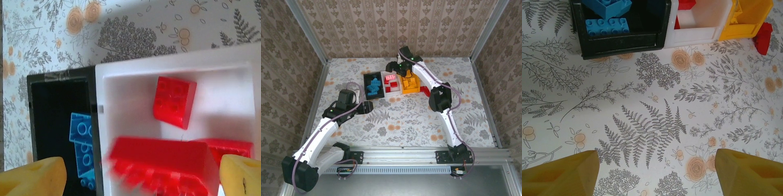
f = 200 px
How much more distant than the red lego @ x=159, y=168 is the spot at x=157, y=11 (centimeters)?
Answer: approximately 10.1 centimeters
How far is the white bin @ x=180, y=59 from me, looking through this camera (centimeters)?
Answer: approximately 11.5 centimeters
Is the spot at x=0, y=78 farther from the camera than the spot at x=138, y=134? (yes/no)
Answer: yes
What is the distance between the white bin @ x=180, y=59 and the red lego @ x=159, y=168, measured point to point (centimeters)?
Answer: approximately 6.1 centimeters
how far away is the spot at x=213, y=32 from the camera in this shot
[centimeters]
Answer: approximately 17.5 centimeters
